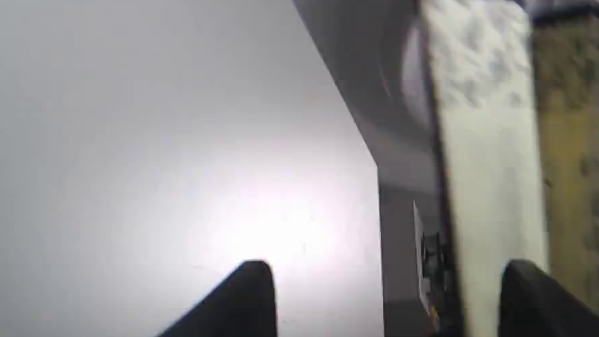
Q1. What lateral and vertical jog brings the TCP onto the line toward the speckled pleats @ 490,152?
Options: right by 2.4 cm, up by 2.3 cm | left by 2.4 cm, down by 2.3 cm | left by 2.4 cm, up by 2.3 cm | right by 2.4 cm, down by 2.3 cm
A1. right by 2.4 cm, up by 2.3 cm

Q2. Would the gripper still be short of the speckled pleats @ 490,152 after advancing 5 cm in the direction it points?
Options: No | Yes
A2. No

